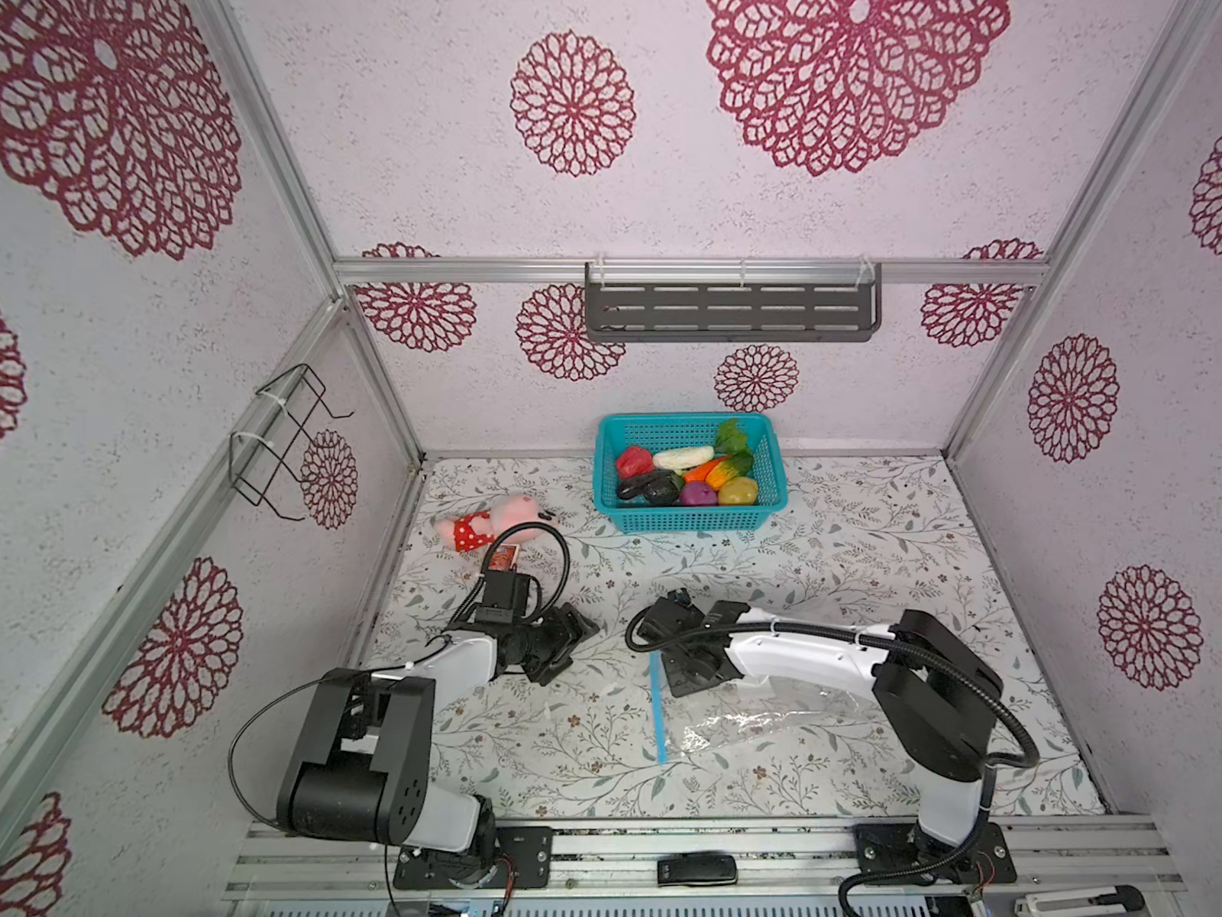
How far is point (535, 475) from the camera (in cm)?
120.3
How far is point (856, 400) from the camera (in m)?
1.187
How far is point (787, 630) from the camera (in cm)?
58.6
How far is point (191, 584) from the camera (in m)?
0.684
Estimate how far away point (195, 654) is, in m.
0.692
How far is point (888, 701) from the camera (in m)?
0.479
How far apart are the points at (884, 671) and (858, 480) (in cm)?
76.2
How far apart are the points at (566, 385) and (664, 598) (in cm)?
58.9
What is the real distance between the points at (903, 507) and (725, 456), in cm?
37.6
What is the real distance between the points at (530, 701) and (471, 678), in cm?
29.7
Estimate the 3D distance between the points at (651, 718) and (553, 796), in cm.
17.6
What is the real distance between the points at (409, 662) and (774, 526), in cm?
74.8
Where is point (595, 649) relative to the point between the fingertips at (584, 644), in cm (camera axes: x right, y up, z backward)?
1.5, -1.4, -2.2
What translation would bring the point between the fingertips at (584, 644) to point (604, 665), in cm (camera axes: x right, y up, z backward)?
3.2, -3.5, -0.1
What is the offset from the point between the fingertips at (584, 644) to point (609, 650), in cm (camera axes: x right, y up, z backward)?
3.9, -1.6, -2.3
